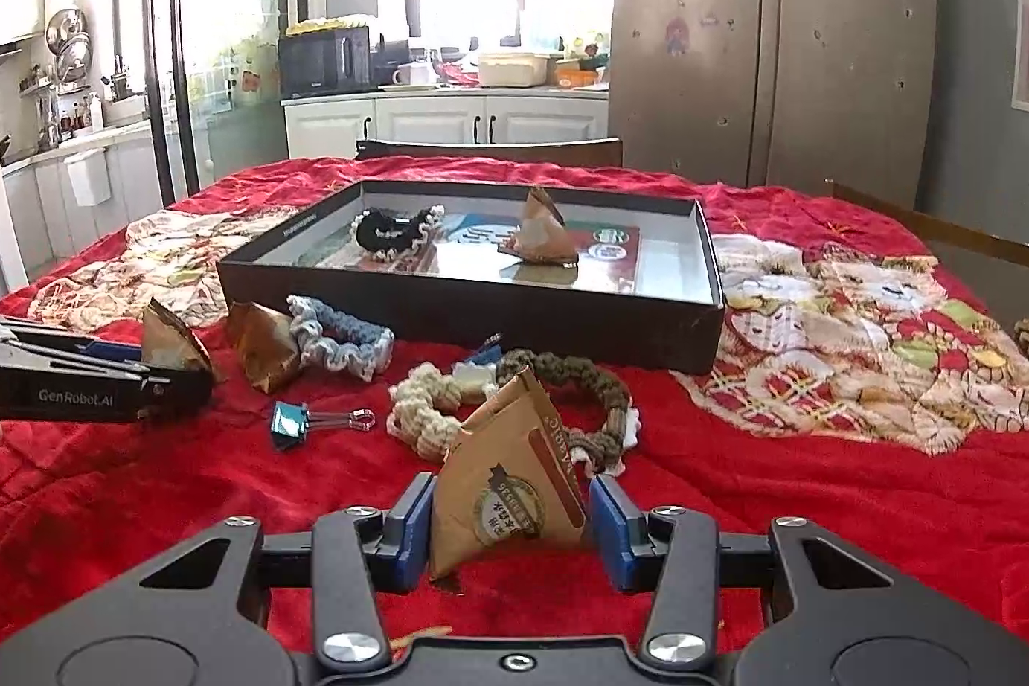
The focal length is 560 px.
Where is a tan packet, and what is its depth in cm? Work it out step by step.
Location: (505, 482)
Edge pixels: (436, 485), (568, 453)
Size in pixels = √((568 − 436)² + (485 − 453)²) = 136 px
Actual size ≈ 3.1 cm
Distance from the camera = focal length × actual size / size in pixels = 560 × 3.1 / 136 = 12.8 cm
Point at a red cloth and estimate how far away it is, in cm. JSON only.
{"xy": [956, 515], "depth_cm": 18.3}
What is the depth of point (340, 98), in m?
1.895
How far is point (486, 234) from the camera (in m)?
0.458
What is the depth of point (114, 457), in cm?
21.8
